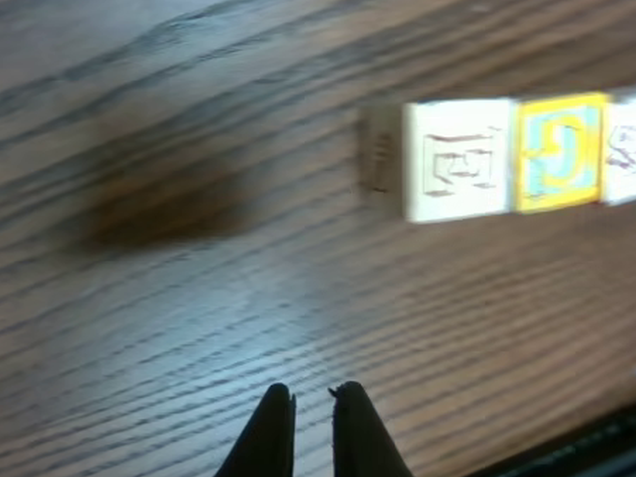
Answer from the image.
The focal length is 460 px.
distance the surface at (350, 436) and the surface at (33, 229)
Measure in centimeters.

It comes to 10.0 centimeters.

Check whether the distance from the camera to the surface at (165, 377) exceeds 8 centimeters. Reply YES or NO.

YES

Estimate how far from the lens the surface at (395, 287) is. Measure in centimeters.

That's 15.6 centimeters.

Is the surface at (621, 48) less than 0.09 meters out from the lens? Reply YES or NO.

NO

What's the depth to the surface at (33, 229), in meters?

Looks like 0.119 meters.

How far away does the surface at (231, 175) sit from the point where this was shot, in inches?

Somewhere near 5.1 inches.

